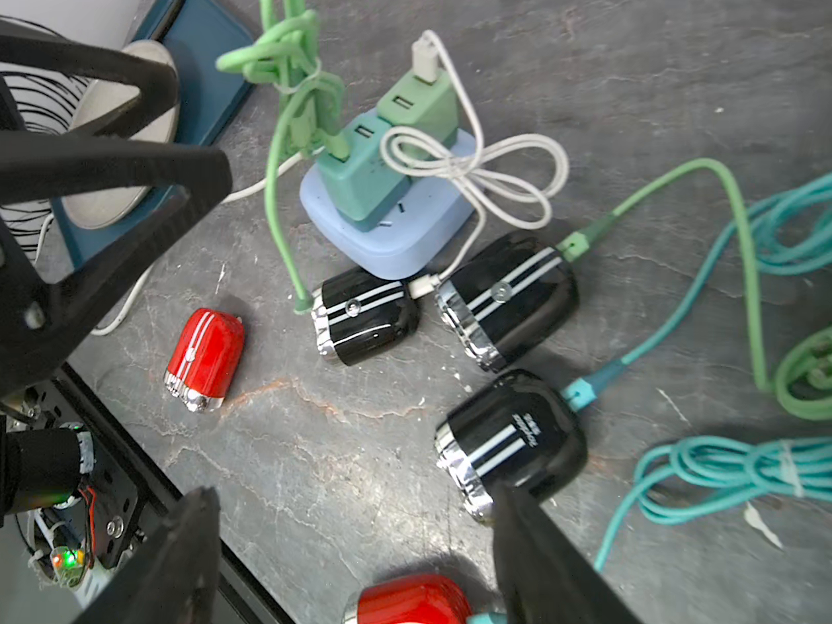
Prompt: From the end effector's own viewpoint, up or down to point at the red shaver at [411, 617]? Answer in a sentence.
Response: The gripper should go down.

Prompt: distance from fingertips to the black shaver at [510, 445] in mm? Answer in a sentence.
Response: I estimate 148 mm.

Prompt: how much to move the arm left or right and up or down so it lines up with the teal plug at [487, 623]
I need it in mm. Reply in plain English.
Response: Needs 64 mm right and 161 mm down to point at the teal plug at [487, 623].

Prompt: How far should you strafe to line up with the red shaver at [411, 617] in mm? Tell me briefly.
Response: Probably 27 mm right.

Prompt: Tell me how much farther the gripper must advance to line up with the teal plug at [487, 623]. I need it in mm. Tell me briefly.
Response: 58 mm or so.

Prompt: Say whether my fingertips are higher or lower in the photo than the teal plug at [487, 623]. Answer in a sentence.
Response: The fingertips are higher in the photo.

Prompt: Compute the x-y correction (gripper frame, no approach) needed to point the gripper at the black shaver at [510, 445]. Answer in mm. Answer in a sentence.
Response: In the tool frame, pointing the fingers straight at the black shaver at [510, 445] calls for a shift of 74 mm right and 87 mm down.

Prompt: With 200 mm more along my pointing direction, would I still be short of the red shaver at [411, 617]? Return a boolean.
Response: false

